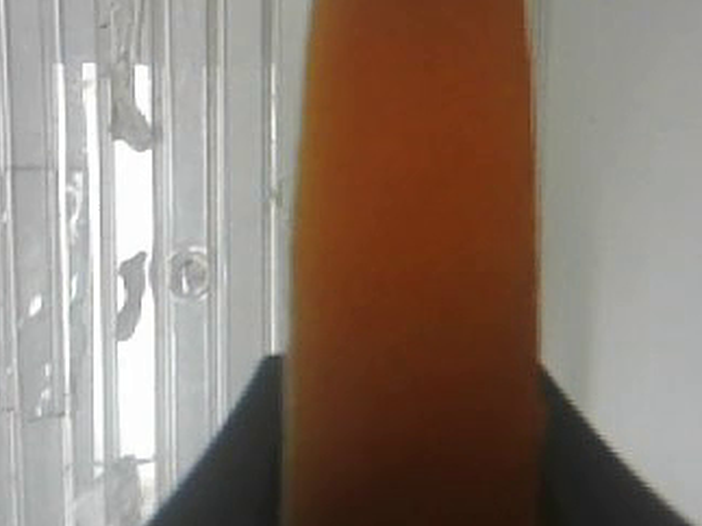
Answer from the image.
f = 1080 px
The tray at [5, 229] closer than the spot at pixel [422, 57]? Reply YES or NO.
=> NO
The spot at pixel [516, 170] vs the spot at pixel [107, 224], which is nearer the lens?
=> the spot at pixel [516, 170]
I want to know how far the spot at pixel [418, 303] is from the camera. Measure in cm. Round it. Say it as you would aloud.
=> eight centimetres
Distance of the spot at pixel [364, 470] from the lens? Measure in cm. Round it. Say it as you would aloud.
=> eight centimetres
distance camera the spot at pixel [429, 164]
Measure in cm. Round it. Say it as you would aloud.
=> eight centimetres
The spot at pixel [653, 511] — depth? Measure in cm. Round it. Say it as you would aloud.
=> nine centimetres
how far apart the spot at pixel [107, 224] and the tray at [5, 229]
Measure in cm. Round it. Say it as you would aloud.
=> two centimetres
